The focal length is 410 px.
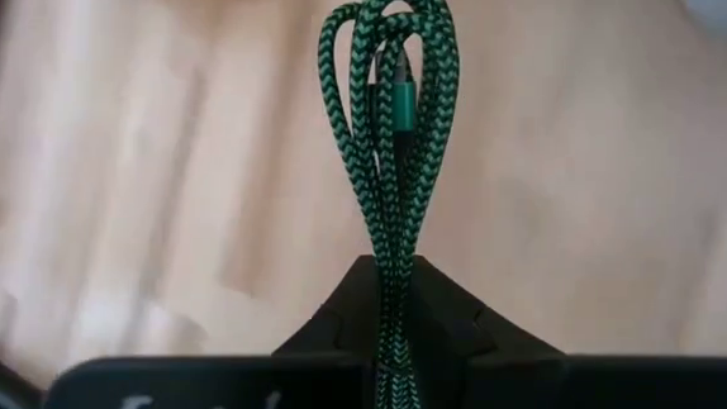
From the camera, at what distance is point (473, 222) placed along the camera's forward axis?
199mm

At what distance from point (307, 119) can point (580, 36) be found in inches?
5.59

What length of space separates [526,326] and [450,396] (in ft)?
0.46

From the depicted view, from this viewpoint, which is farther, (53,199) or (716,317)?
(53,199)

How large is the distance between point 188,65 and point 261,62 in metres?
0.06

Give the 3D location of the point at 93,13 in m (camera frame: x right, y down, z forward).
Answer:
(-0.205, -0.145, 0.304)

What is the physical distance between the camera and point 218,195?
0.828 feet

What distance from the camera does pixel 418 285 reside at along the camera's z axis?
0.09 meters

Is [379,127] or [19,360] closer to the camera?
[379,127]

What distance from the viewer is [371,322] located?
7.0cm

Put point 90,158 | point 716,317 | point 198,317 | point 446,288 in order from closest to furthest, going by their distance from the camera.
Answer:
point 446,288
point 716,317
point 198,317
point 90,158

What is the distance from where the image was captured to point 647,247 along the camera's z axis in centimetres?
17.4

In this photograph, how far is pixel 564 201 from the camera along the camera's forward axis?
18.6cm

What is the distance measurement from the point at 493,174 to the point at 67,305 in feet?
1.02

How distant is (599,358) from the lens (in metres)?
0.04

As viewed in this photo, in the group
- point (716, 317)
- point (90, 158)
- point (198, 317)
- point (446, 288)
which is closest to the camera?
point (446, 288)

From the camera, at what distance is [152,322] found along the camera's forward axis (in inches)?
10.42

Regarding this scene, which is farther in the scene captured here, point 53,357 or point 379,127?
point 53,357

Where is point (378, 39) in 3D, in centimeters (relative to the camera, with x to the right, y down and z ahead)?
(0.3, -3.5, 8.8)

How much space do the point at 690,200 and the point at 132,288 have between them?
31.5 cm

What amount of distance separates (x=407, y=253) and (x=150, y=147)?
244mm

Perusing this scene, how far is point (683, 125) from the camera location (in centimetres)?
17.2

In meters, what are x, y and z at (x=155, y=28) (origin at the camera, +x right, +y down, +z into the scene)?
(-0.145, -0.122, 0.280)
